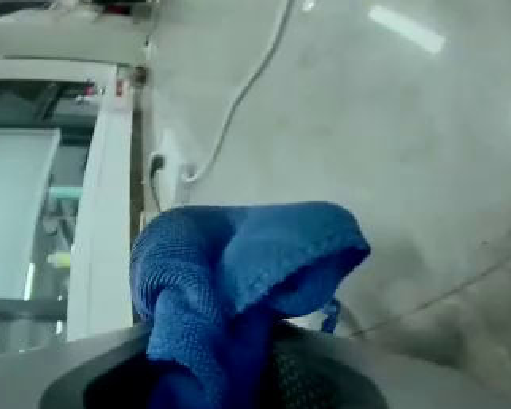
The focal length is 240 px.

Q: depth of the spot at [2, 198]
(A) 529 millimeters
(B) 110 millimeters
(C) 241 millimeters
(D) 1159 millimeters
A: D
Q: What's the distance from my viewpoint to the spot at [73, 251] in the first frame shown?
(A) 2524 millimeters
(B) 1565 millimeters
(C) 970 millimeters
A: C
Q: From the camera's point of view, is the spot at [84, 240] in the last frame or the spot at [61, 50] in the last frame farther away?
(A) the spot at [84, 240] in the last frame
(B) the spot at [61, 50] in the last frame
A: B
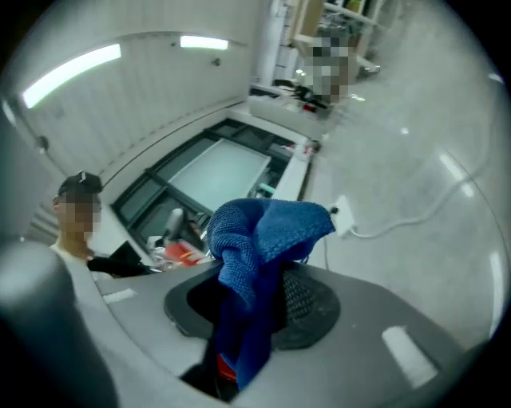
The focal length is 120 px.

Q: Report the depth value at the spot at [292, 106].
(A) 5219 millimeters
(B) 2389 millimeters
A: B
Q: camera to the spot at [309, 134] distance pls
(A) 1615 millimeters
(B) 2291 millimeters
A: B
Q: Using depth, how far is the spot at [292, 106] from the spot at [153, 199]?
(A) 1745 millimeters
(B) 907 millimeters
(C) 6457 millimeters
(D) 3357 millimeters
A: D
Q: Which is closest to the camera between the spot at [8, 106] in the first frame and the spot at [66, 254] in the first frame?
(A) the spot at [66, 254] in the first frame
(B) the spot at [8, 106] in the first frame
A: A
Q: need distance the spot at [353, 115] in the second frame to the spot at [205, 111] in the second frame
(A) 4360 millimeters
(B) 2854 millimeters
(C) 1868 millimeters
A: B
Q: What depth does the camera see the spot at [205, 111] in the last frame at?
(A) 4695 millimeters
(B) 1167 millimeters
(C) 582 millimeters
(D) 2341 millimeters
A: D
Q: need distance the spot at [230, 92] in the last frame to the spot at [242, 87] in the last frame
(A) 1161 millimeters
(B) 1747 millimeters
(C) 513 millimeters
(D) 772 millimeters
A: C
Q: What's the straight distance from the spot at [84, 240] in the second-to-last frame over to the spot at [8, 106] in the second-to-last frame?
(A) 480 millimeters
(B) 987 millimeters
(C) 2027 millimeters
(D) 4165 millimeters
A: C
